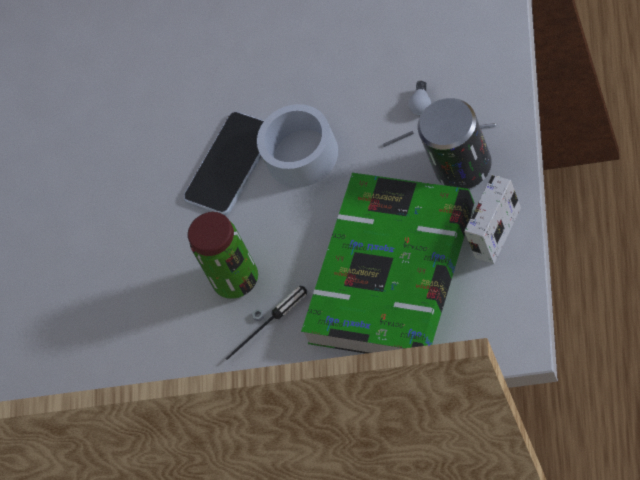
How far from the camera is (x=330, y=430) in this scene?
317.4cm

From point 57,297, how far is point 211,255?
266mm

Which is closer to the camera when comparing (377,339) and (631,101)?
(377,339)

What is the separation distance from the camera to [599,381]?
4538 millimetres

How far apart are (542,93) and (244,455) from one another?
4.785 ft

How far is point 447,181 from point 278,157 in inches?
9.44

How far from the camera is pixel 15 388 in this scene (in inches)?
148.94

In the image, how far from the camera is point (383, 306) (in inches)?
144.60

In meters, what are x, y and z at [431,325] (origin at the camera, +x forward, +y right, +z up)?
(3.658, 0.136, -0.104)

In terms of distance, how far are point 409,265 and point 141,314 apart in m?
0.36

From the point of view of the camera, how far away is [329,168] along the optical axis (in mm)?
3822

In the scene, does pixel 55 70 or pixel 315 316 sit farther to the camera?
pixel 55 70

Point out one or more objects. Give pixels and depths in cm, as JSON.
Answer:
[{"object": "can", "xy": [454, 143], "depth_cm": 367.4}]

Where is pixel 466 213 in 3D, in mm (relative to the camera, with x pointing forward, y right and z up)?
(3729, 182, 33)

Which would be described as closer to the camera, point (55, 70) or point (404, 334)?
point (404, 334)

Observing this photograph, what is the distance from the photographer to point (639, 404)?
450.3cm

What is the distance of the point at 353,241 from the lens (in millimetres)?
3728

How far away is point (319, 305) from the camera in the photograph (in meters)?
3.69
